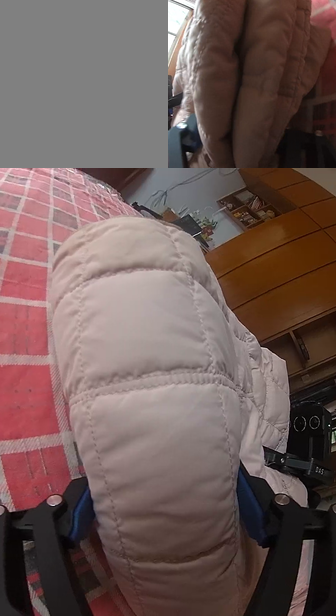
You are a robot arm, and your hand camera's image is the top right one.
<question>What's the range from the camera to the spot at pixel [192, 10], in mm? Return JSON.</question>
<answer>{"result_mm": 1671}</answer>
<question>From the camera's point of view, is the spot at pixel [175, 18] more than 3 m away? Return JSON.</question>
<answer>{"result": false}</answer>
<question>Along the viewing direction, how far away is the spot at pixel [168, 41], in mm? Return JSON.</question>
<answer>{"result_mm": 1447}</answer>
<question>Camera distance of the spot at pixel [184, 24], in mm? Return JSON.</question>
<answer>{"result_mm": 1582}</answer>
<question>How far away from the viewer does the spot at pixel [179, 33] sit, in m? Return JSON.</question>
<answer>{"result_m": 1.53}</answer>
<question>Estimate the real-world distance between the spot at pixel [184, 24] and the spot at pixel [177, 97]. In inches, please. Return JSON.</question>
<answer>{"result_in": 80}</answer>
